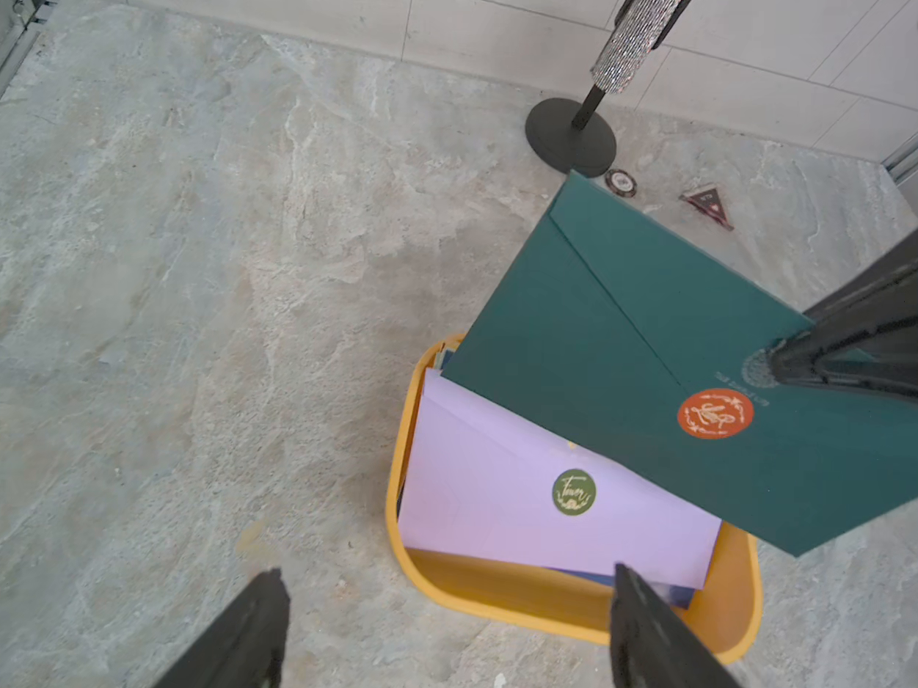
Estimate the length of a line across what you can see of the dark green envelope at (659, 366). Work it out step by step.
Real size ~ 20.6 cm
Edges: (506, 272), (890, 508)
Size in pixels = sqrt((890 - 506)**2 + (508 - 272)**2) = 451 px
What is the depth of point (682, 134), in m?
0.63
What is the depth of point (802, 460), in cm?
22.2
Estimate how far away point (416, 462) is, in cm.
30.8
